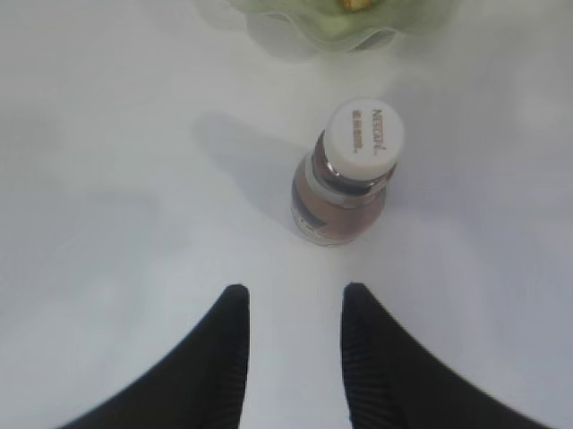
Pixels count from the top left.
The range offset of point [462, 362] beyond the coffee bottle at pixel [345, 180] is 0.120 m.
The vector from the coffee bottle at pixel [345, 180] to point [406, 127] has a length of 0.181 m.
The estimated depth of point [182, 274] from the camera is 0.326 m.
